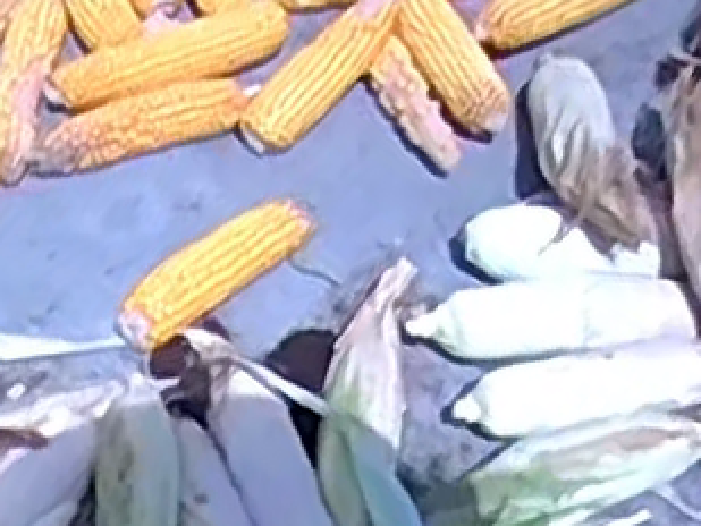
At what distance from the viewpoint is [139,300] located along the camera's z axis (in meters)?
1.064

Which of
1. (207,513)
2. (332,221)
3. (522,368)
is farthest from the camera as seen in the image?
(332,221)

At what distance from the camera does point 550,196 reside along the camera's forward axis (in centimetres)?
114.4

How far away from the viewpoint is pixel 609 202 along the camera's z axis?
1.105m

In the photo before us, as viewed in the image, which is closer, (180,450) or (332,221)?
(180,450)

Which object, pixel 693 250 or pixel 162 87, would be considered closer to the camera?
pixel 693 250

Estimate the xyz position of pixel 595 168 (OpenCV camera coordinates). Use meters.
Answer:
(0.177, -0.068, 1.100)

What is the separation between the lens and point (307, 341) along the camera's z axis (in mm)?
1061

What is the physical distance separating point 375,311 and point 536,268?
0.130 metres

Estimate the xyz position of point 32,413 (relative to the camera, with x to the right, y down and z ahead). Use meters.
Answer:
(-0.210, 0.100, 0.977)

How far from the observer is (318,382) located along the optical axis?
102.8 cm

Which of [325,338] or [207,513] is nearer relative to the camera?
[207,513]

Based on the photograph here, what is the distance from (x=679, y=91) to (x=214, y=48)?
0.387 m

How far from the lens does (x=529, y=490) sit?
3.224 feet

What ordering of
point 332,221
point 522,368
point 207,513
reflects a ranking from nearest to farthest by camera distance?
point 207,513
point 522,368
point 332,221

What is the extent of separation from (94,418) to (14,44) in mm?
408

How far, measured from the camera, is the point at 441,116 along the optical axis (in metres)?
1.225

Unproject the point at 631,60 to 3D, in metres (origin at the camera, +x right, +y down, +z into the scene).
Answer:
(0.253, -0.183, 1.373)

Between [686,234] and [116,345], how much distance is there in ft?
1.371

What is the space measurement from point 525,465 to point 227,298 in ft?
0.837

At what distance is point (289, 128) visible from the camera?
1189 mm

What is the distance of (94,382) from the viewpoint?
3.401 ft

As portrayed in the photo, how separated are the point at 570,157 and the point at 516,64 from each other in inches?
6.71
